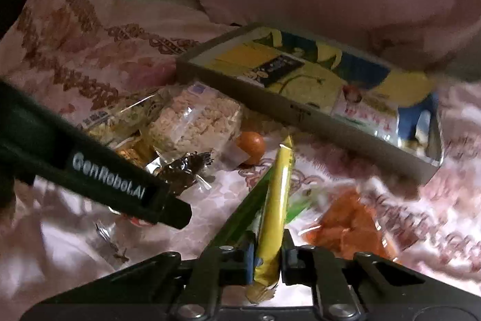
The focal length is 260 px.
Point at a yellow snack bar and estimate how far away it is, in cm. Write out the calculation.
Location: (271, 229)
Opposite edges: (261, 218), (285, 222)
Span in the image = sqrt((285 - 261)^2 + (222 - 218)^2) = 24 px
Actual span ≈ 1.2 cm
Depth = focal length * actual span / span in the image = 260 * 1.2 / 24 = 13.0 cm
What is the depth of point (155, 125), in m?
0.22
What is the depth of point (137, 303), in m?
0.06
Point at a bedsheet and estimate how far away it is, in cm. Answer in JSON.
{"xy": [470, 185], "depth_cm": 25.9}
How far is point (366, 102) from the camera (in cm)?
33.8
